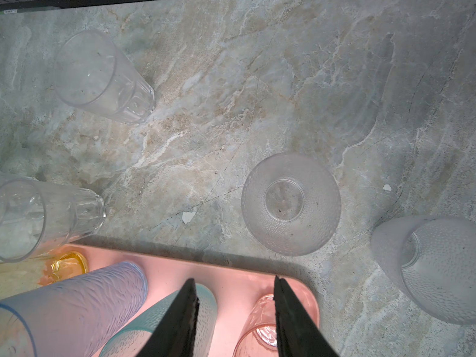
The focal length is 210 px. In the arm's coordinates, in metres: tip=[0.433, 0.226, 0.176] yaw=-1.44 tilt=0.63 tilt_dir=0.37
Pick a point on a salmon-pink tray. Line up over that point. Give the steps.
Salmon-pink tray: pixel (237, 287)
Spot straight below the gripper: (255, 237)
Error right in the image ~ -0.024 m
Error up in the image ~ -0.056 m
Image right, in the arm's axes = (cos(yaw), sin(yaw)) = (cos(-1.44), sin(-1.44)) = (0.130, -0.991)
Image up, in the arm's axes = (-sin(yaw), cos(yaw)) = (0.991, 0.130)
Move = error right * image right + error up * image up = -0.024 * (0.130, -0.991) + (-0.056) * (0.991, 0.130) = (-0.059, 0.017) m
Goal = tip + move = (0.433, 0.226) + (-0.059, 0.017) = (0.374, 0.243) m
Length of the move = sqrt((-0.059)**2 + 0.017**2) = 0.061 m
Lined up to begin with (within 0.02 m)? 0.061 >= 0.02, so no
